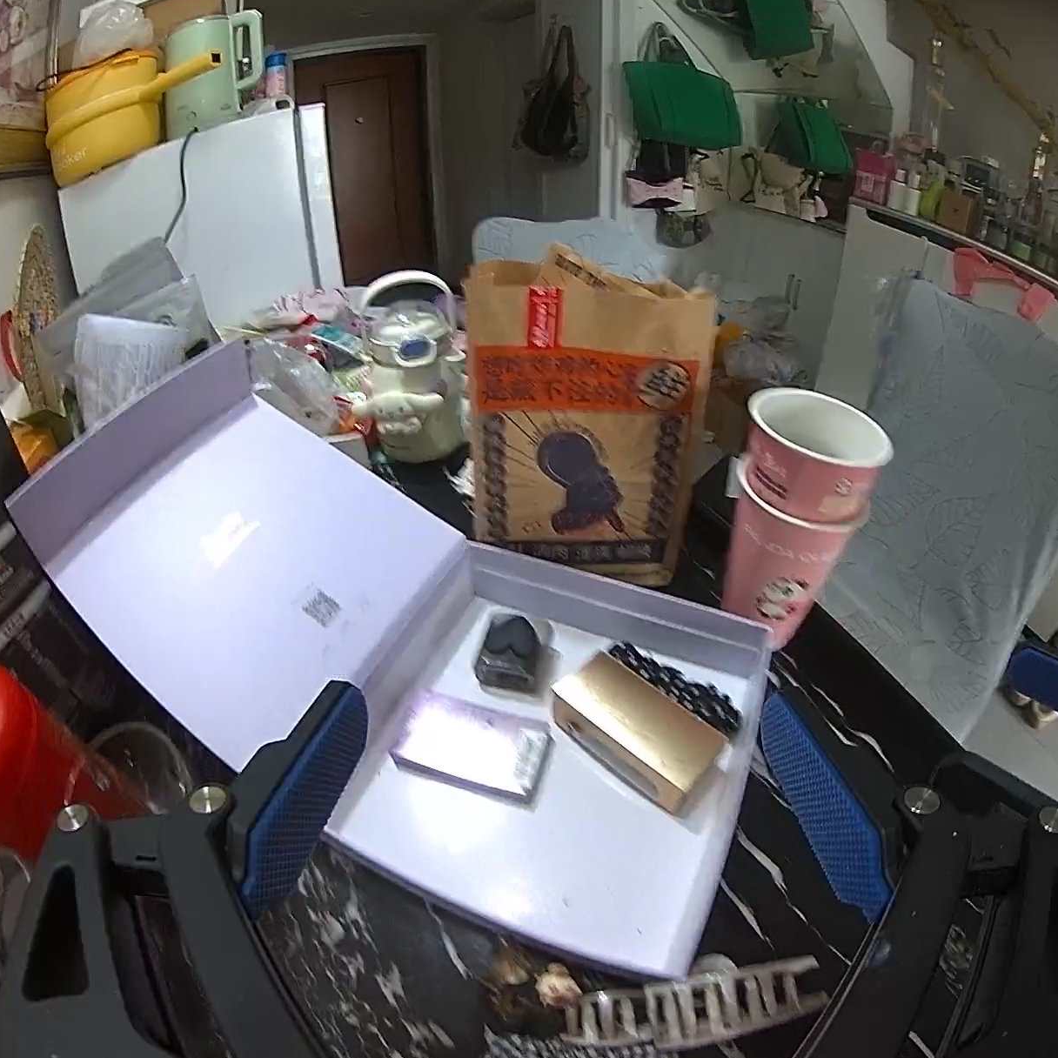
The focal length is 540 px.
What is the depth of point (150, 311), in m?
0.386
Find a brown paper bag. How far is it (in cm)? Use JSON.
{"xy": [590, 421], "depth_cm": 33.1}
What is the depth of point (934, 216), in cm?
103.5
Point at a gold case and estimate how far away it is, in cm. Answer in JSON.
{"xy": [634, 730], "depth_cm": 28.5}
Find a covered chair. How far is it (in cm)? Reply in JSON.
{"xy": [987, 473], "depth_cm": 61.0}
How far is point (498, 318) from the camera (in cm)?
28.1
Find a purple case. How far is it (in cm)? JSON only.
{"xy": [477, 746], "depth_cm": 29.9}
